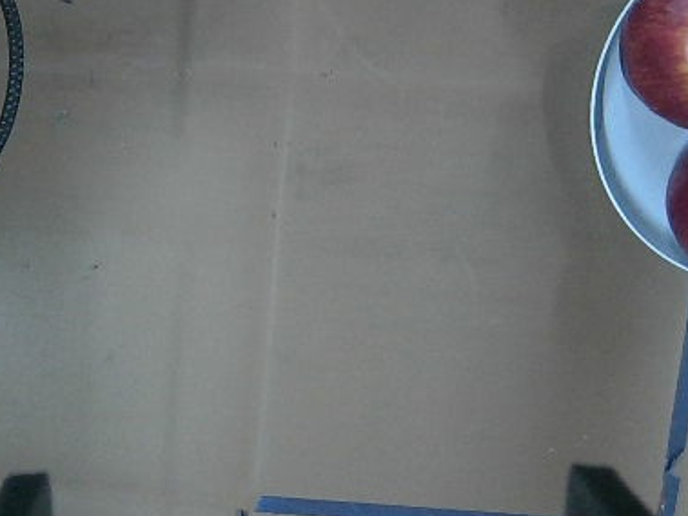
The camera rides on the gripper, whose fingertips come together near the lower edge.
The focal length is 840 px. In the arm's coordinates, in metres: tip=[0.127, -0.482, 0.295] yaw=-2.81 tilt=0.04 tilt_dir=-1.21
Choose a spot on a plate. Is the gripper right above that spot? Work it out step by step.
Plate: at (639, 144)
Going straight down, the gripper lands at: (270, 263)
Gap right in the picture ~ 0.192 m
Gap up in the picture ~ 0.060 m
Picture right, in the arm's axes = (cos(yaw), sin(yaw)) = (cos(-2.81), sin(-2.81)) = (-0.946, -0.326)
Picture up, in the arm's axes = (-sin(yaw), cos(yaw)) = (0.326, -0.946)
Move = gap right * picture right + gap up * picture up = 0.192 * (-0.946, -0.326) + 0.060 * (0.326, -0.946) = (-0.162, -0.119) m
Goal = tip + move = (0.127, -0.482) + (-0.162, -0.119) = (-0.035, -0.601) m
Length of the move = sqrt((-0.162)**2 + (-0.119)**2) = 0.201 m
Lined up (within 0.02 m)? 0.201 >= 0.02, so no
